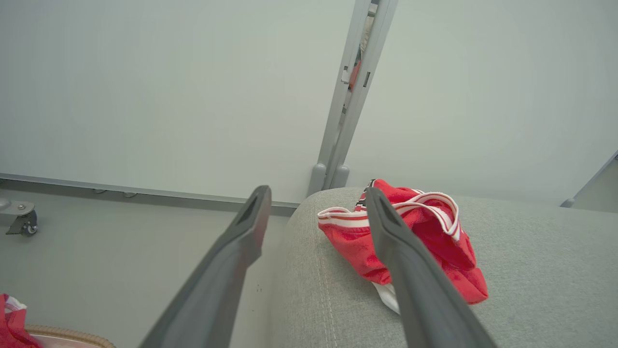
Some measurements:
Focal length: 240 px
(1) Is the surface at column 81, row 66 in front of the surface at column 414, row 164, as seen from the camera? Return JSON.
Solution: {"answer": true}
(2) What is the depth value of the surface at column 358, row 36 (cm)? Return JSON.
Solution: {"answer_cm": 52.5}
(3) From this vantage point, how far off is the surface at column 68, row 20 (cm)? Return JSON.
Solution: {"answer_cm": 45.1}
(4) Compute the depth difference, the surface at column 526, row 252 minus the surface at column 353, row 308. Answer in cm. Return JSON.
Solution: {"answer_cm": 9.1}
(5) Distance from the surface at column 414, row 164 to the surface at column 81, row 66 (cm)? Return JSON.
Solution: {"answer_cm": 89.7}
